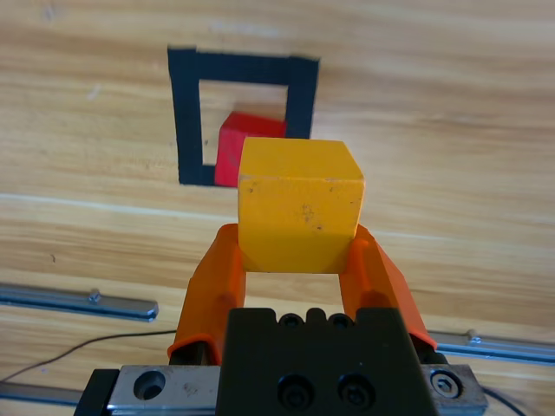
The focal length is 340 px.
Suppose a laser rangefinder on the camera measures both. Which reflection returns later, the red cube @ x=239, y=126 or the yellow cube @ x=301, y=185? The red cube.
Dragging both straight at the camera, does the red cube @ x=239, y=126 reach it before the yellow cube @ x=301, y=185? No.
